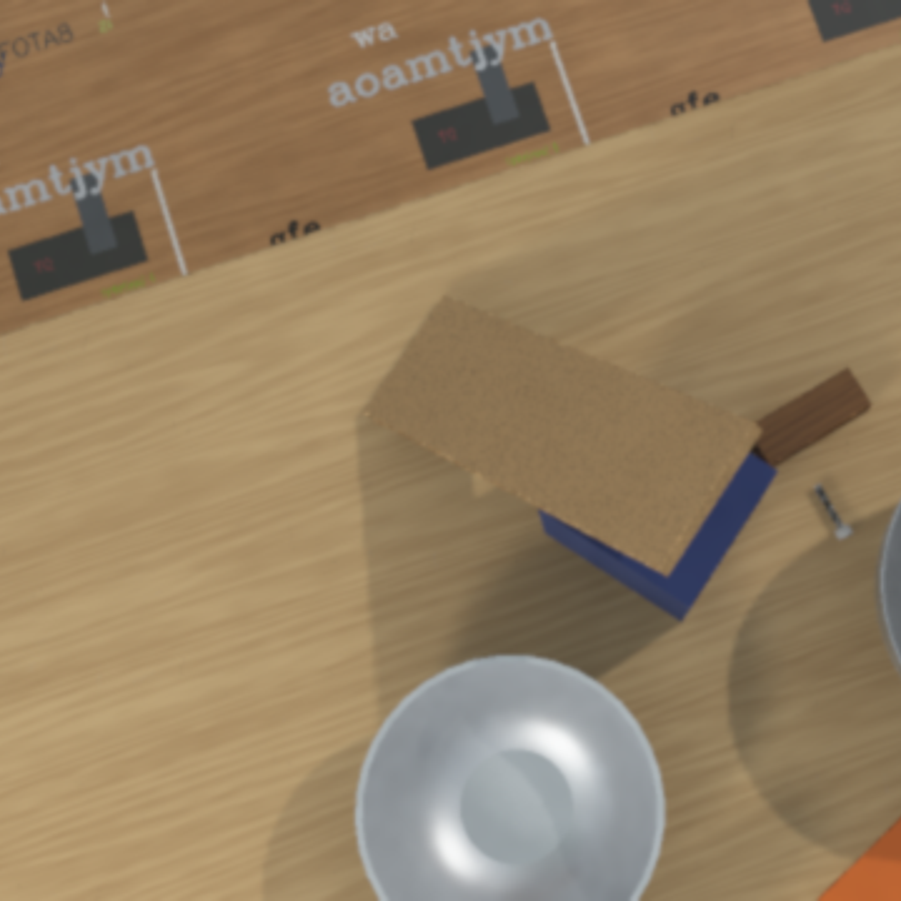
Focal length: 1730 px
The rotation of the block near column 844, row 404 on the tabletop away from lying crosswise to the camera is 30 degrees.
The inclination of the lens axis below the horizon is 79 degrees.
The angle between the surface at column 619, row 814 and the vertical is 40 degrees.
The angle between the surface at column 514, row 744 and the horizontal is 10 degrees.
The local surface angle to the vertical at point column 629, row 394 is 49 degrees.
